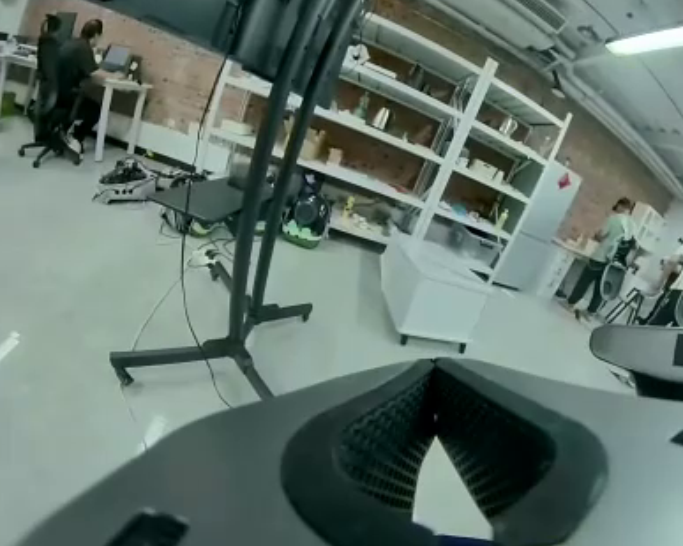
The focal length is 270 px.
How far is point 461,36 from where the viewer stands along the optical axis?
194.2cm

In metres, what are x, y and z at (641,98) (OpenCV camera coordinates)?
(3.438, -2.078, 1.419)

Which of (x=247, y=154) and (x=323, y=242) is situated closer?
(x=323, y=242)

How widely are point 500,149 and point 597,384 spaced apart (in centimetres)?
256.9

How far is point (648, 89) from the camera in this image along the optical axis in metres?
1.209

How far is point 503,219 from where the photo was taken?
88.91 inches

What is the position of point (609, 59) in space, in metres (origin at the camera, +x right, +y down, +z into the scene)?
(2.454, -2.093, 1.199)

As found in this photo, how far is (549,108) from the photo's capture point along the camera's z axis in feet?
7.103

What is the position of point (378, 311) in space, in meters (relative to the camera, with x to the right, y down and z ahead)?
(0.224, 0.246, 1.679)

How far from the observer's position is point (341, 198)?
2805 millimetres

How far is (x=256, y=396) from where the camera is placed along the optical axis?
0.987 meters

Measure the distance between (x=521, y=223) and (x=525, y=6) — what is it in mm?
2090

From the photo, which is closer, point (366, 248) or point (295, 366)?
point (295, 366)

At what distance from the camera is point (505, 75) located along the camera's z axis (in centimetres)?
207.3

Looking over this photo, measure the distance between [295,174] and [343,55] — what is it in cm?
141.2

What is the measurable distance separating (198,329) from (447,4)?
3265mm

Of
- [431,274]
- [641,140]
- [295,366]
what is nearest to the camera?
[295,366]

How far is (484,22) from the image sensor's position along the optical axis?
1689 mm

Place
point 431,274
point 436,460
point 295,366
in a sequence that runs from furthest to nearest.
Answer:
1. point 431,274
2. point 295,366
3. point 436,460

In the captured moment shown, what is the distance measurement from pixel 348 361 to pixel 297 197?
154.6 cm

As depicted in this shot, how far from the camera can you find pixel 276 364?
1.138 m

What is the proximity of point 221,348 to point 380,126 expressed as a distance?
1.964m

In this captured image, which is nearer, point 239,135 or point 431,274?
point 431,274
